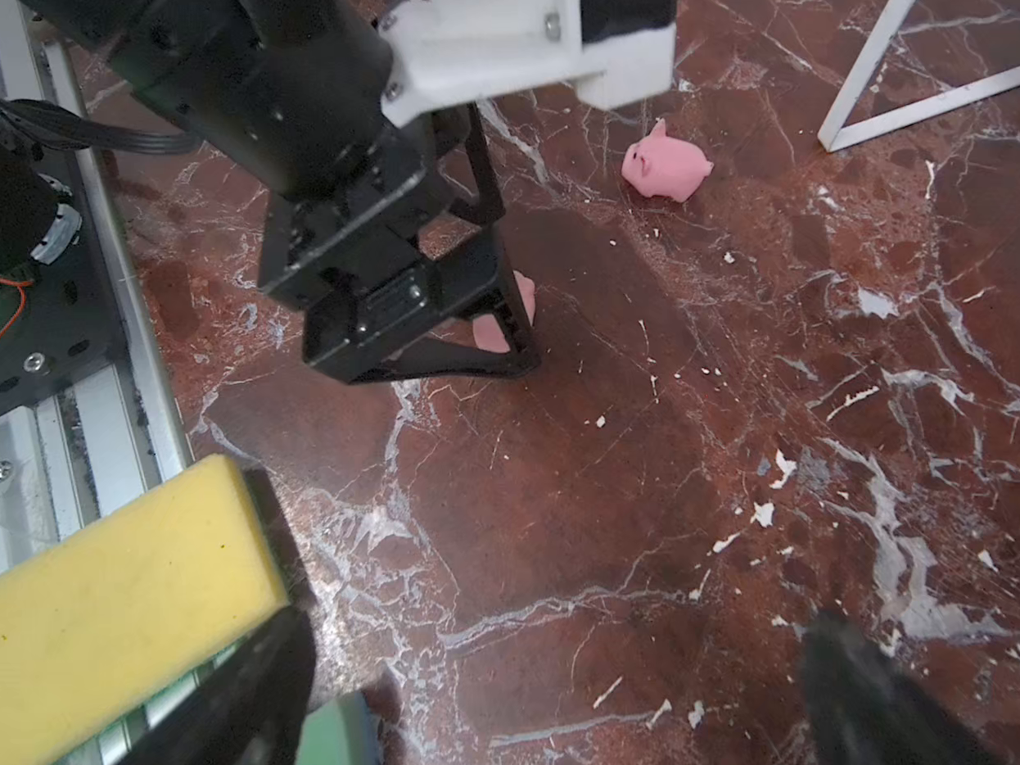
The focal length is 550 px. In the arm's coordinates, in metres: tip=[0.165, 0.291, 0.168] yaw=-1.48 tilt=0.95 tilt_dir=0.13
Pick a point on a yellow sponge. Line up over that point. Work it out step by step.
Yellow sponge: pixel (82, 631)
Spot straight below the gripper: (566, 630)
Error right in the picture ~ -0.192 m
Error up in the picture ~ 0.000 m
Picture right, in the arm's axes = (cos(yaw), sin(yaw)) = (cos(-1.48), sin(-1.48)) = (0.091, -0.996)
Picture up, in the arm's axes = (-sin(yaw), cos(yaw)) = (0.996, 0.091)
Move = error right * picture right + error up * picture up = -0.192 * (0.091, -0.996) + 0.000 * (0.996, 0.091) = (-0.017, 0.191) m
Goal = tip + move = (0.165, 0.291) + (-0.017, 0.191) = (0.148, 0.482) m
Distance to move = sqrt((-0.017)**2 + 0.191**2) = 0.192 m
Lined up to begin with (within 0.02 m)? 0.192 >= 0.02, so no
